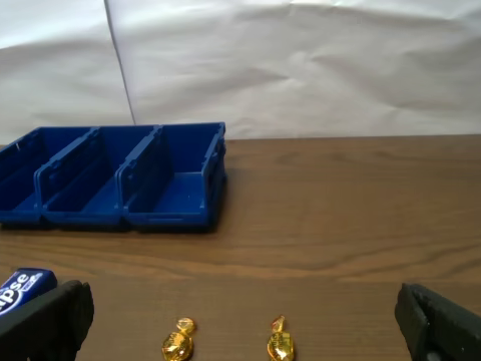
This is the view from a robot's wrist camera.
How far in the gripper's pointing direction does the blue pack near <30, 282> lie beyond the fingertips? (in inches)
5.7

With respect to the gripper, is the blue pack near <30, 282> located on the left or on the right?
left

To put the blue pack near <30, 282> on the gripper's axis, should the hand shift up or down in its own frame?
down

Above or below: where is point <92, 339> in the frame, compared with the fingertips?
below

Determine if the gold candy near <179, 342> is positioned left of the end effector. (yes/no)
yes

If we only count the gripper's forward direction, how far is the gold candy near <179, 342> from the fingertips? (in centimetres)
9.2

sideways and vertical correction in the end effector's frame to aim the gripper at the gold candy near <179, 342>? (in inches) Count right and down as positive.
(-2.2, 6.2)

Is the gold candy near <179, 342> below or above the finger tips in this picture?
below

